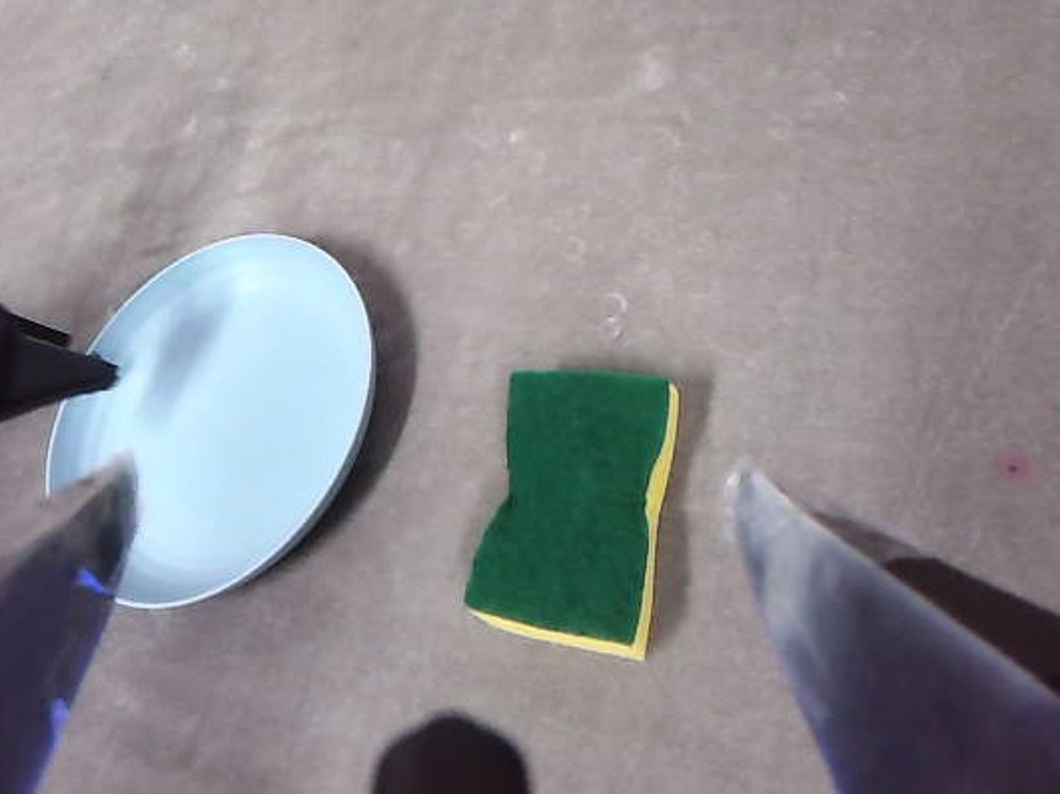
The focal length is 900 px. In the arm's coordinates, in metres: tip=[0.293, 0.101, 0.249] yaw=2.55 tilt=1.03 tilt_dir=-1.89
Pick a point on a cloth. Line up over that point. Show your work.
Cloth: at (579, 505)
Going straight down, the gripper lands at: (708, 745)
Gap right in the picture: about -0.027 m
Gap up in the picture: about 0.077 m
Picture right, in the arm's axes = (cos(yaw), sin(yaw)) = (cos(2.55), sin(2.55)) = (-0.830, 0.558)
Picture up, in the arm's axes = (-sin(yaw), cos(yaw)) = (-0.558, -0.830)
Move = gap right * picture right + gap up * picture up = -0.027 * (-0.830, 0.558) + 0.077 * (-0.558, -0.830) = (-0.021, -0.079) m
Target = tip + move = (0.293, 0.101) + (-0.021, -0.079) = (0.272, 0.022) m
Length of the move = sqrt((-0.021)^2 + (-0.079)^2) = 0.082 m
Lined up before moving (within 0.02 m)? 0.082 >= 0.02, so no
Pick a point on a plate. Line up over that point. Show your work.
Plate: at (232, 405)
Going straight down, the gripper lands at: (708, 745)
Gap right in the picture: about -0.217 m
Gap up in the picture: about 0.172 m
Picture right, in the arm's axes = (cos(yaw), sin(yaw)) = (cos(2.55), sin(2.55)) = (-0.830, 0.558)
Picture up, in the arm's axes = (-sin(yaw), cos(yaw)) = (-0.558, -0.830)
Move = gap right * picture right + gap up * picture up = -0.217 * (-0.830, 0.558) + 0.172 * (-0.558, -0.830) = (0.084, -0.264) m
Target = tip + move = (0.293, 0.101) + (0.084, -0.264) = (0.377, -0.163) m
Length of the move = sqrt(0.084^2 + (-0.264)^2) = 0.277 m
Lined up before moving (within 0.02 m)? 0.277 >= 0.02, so no
